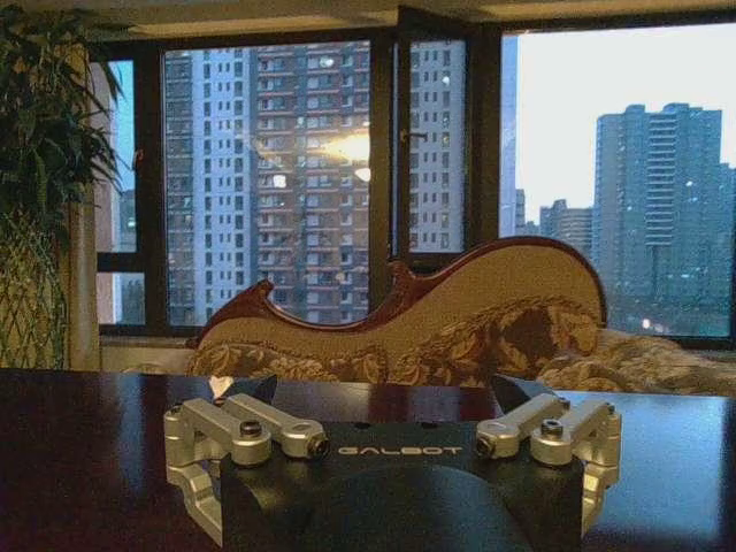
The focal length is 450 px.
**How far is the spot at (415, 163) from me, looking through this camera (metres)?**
2.18

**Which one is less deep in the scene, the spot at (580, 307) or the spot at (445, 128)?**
spot at (580, 307)

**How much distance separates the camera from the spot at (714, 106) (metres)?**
2.03

